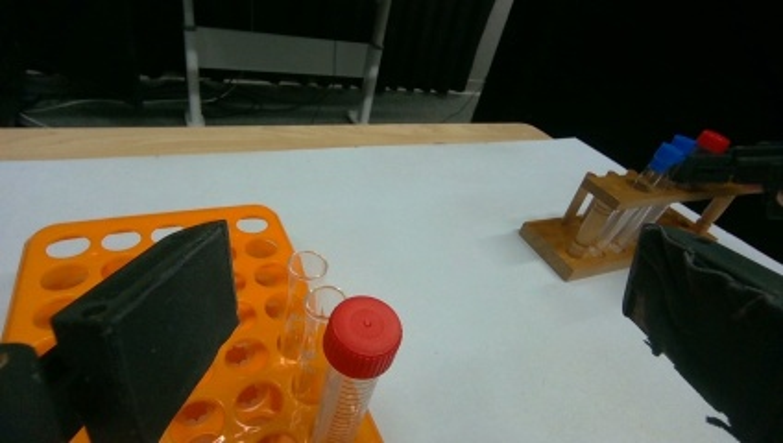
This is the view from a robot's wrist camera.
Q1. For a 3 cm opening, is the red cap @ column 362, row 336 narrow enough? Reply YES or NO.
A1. YES.

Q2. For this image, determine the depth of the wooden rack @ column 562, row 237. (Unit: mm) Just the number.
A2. 371

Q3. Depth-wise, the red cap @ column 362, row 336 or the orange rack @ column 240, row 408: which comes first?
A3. red cap

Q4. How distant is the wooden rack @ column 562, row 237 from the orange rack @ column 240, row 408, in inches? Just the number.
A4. 12.3

